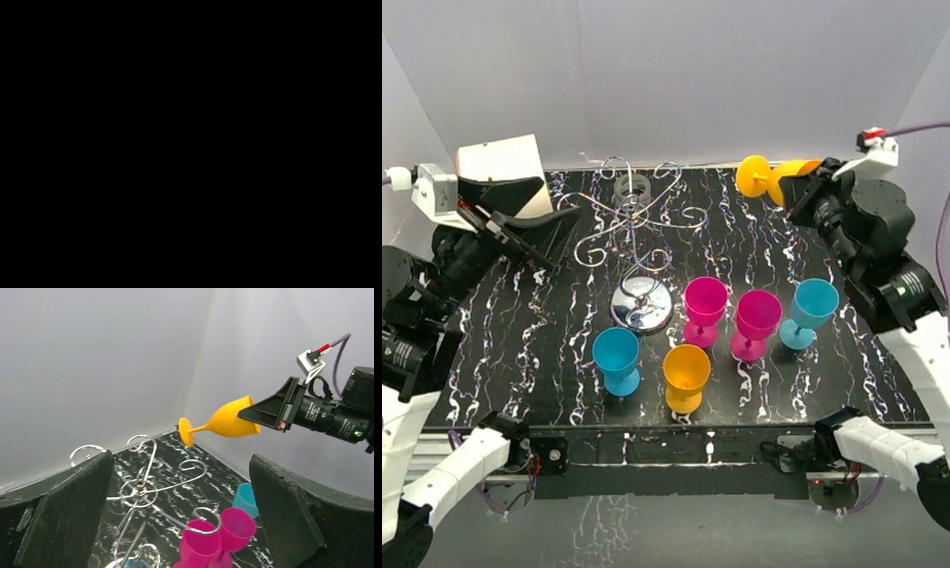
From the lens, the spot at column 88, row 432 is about 803 millimeters away.
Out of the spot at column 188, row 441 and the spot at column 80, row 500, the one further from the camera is the spot at column 188, row 441.
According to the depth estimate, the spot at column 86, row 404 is 745 millimeters from the camera.
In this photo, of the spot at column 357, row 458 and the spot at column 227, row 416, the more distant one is the spot at column 357, row 458.
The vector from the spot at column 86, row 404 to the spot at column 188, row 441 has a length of 406 millimeters.
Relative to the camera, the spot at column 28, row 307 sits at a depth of 517 millimeters.
